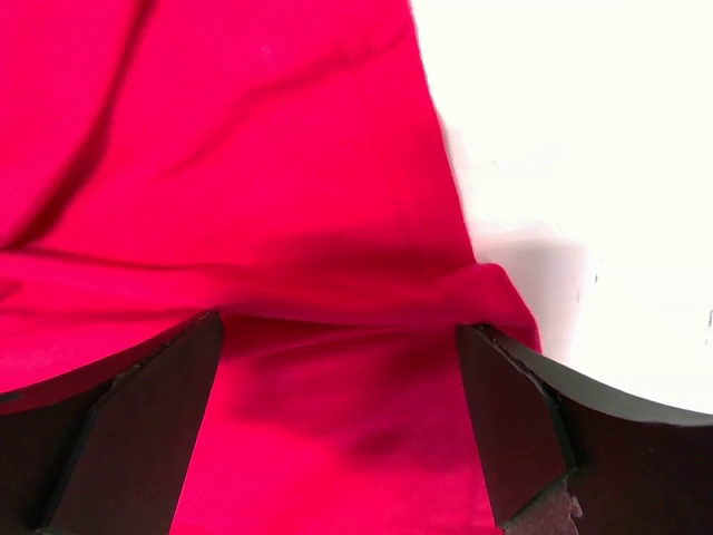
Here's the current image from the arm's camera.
The surface at x=648, y=220 appears at a camera distance of 139 mm.
The camera sees the surface at x=241, y=291 at a depth of 151 mm.
Looking through the camera, the surface at x=527, y=485 is about 90 mm away.
